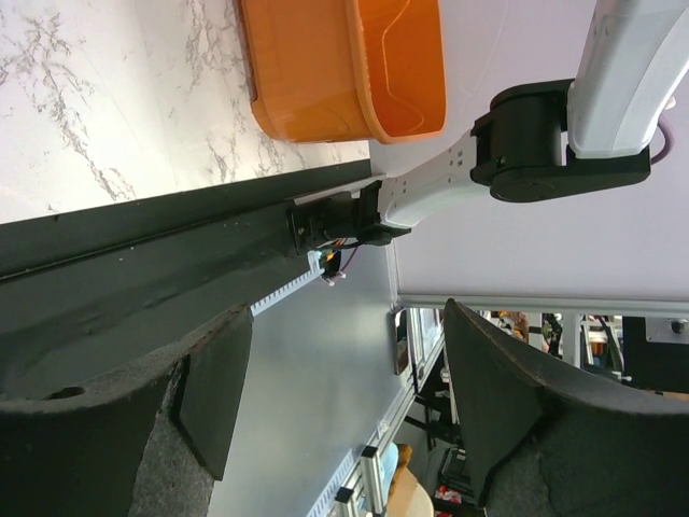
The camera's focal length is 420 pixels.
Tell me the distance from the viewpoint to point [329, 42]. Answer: About 44.7 cm.
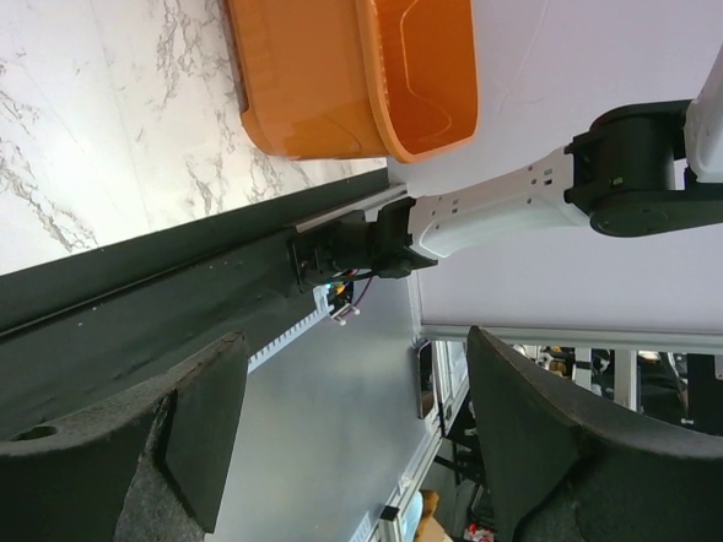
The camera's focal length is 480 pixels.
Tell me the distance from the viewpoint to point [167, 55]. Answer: About 41.7 cm.
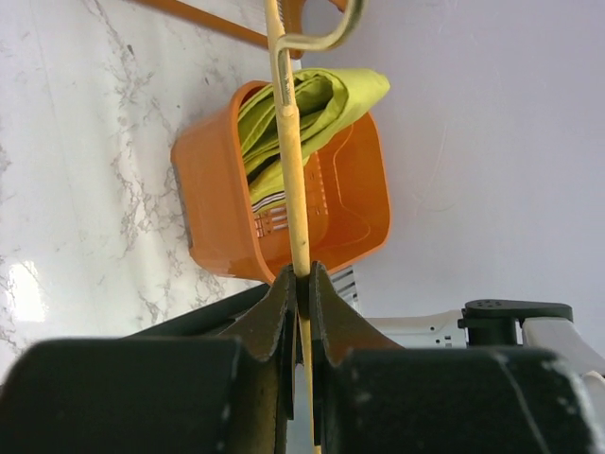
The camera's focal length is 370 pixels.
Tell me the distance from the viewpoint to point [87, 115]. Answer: About 46.0 cm.
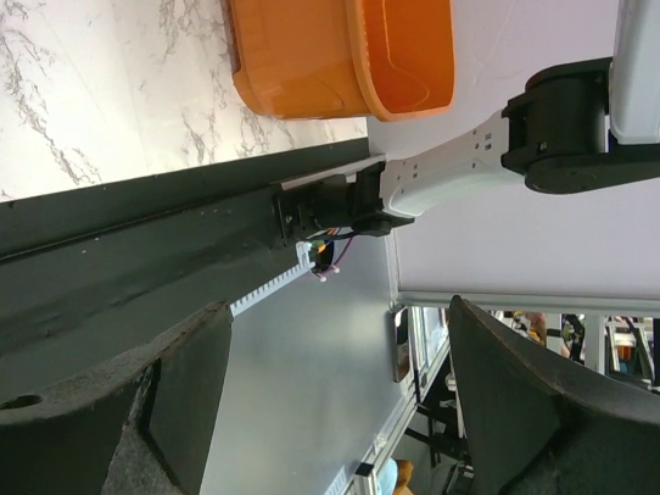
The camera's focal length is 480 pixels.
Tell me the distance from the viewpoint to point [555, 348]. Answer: About 99.5 cm.
